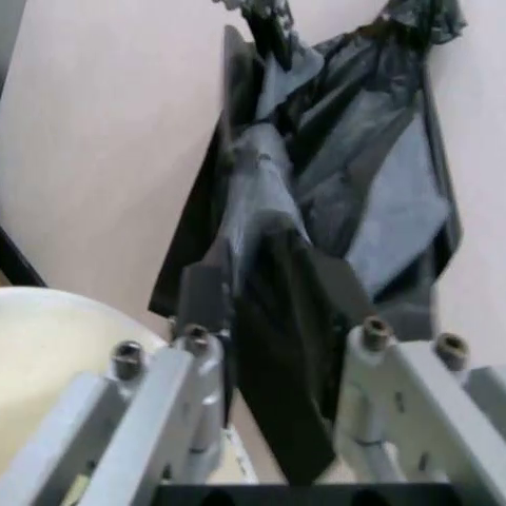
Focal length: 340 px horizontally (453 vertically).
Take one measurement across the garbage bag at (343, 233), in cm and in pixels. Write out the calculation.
Physical size ≈ 26.9 cm
Opposite edges: (192, 190), (446, 262)
Size in pixels = sqrt((446 - 192)^2 + (262 - 190)^2) = 264 px
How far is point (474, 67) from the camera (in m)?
0.361
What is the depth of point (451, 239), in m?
0.306
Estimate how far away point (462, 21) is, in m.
0.341
